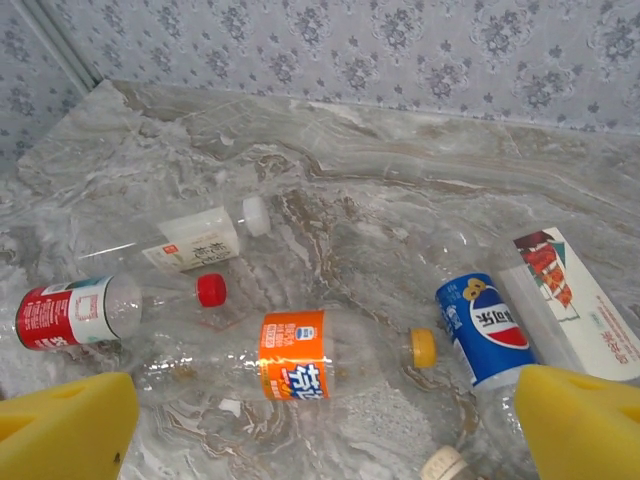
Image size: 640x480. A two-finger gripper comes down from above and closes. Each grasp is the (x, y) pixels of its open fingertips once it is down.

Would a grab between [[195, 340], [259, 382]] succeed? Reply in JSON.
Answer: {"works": false, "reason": "finger_hits_object"}

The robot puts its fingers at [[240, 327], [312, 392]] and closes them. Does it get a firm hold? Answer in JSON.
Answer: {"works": false, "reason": "slips"}

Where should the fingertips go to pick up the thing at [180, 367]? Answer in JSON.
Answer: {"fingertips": [[217, 406], [233, 320]]}

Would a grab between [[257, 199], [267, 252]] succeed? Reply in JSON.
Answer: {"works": true}

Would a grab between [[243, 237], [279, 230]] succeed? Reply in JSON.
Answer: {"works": true}

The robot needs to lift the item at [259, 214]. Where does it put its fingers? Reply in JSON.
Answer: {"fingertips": [[242, 227], [280, 221]]}

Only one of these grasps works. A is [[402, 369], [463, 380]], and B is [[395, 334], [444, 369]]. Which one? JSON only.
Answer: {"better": "B", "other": "blocked"}

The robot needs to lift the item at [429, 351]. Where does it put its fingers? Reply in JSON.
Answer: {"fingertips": [[407, 327], [424, 388]]}

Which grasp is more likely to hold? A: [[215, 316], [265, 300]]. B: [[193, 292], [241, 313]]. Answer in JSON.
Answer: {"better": "B", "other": "finger_hits_object"}

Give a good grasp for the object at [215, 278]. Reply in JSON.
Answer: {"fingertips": [[218, 328], [225, 271]]}

